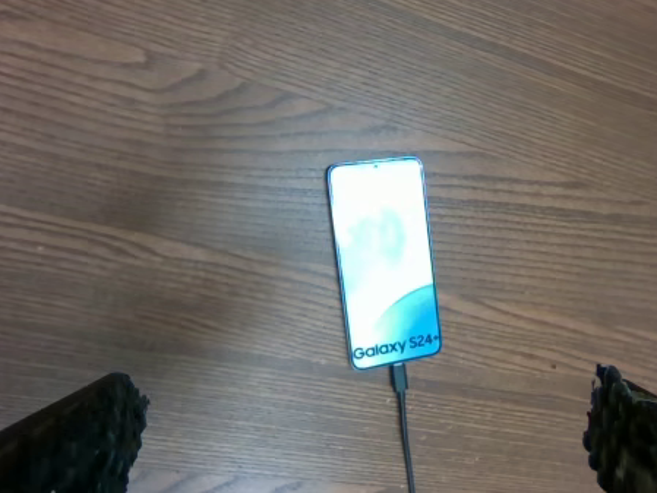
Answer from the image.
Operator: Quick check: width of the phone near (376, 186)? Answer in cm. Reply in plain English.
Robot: The phone near (376, 186) is roughly 7.5 centimeters across.
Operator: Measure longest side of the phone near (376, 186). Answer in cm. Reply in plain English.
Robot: The estimated length of the phone near (376, 186) is 15.5 centimeters.
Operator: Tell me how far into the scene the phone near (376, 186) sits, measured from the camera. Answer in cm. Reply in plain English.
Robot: The depth of the phone near (376, 186) is 36.0 centimeters.
